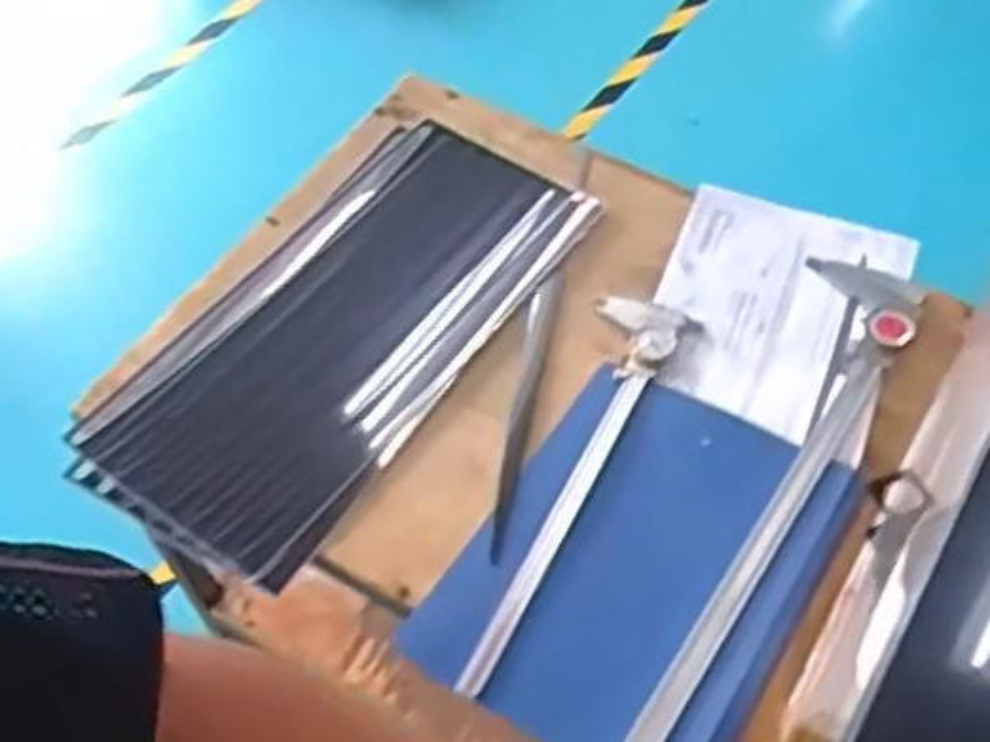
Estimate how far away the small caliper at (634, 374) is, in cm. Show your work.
Edges: (682, 310), (454, 686)
True size ≈ 35.2 cm
Apparent size = √((682 - 454)² + (686 - 310)²) = 440 px
Focal length ≈ 1150 px
Depth = focal length · true size / apparent size = 1150 · 35.2 / 440 = 92.0 cm
